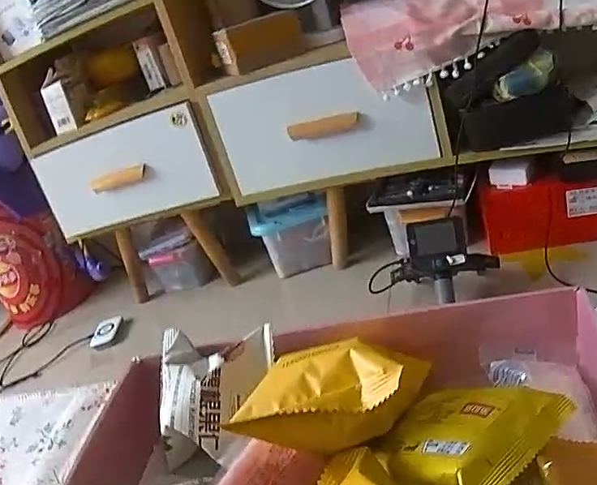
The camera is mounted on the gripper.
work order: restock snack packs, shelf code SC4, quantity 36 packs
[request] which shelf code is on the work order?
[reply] the shelf code is SC4.
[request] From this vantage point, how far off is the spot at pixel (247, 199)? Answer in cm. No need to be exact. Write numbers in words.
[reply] one hundred eleven centimetres
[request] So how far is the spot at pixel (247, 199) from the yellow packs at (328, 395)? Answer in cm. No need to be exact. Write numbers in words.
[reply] ninety-one centimetres
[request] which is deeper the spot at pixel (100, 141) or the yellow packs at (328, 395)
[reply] the spot at pixel (100, 141)
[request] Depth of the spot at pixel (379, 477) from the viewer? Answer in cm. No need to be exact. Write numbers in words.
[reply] twenty-one centimetres
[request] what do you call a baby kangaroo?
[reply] a joey
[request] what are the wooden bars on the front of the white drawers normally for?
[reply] they're handles for pulling the drawers open.
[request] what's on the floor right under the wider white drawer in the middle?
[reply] a clear plastic bin with a blue lid
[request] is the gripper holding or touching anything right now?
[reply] not that i can see, there's no gripper showing in the photo.
